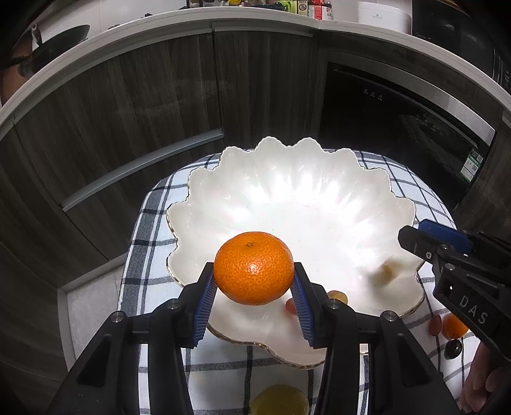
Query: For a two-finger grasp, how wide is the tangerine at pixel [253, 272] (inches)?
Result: 1.7 in
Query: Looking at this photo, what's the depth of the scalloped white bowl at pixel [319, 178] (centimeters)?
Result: 28.0 cm
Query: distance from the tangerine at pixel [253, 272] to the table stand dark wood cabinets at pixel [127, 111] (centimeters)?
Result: 51.6 cm
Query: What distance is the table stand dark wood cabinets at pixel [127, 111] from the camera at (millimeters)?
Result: 371 mm
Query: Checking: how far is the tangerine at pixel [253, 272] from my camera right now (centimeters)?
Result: 9.4 cm
